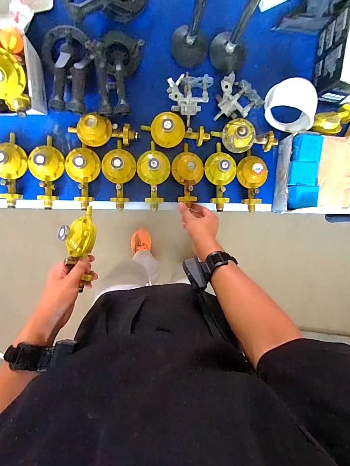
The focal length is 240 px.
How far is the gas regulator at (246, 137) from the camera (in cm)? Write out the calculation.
Edges: (211, 135), (272, 132)
Real size ≈ 15.9 cm
Size in pixels = √((272 - 211)² + (135 - 132)²) = 61 px
Depth = focal length · real size / size in pixels = 240 · 15.9 / 61 = 62.6 cm
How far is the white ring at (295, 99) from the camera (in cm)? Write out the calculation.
Edges: (293, 77), (293, 134)
Real size ≈ 14.8 cm
Size in pixels = 134 - 77 = 57 px
Depth = focal length · real size / size in pixels = 240 · 14.8 / 57 = 62.3 cm
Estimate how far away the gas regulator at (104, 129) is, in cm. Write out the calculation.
Edges: (79, 119), (136, 138)
Real size ≈ 14.8 cm
Size in pixels = √((136 - 79)² + (138 - 119)²) = 60 px
Depth = focal length · real size / size in pixels = 240 · 14.8 / 60 = 59.2 cm
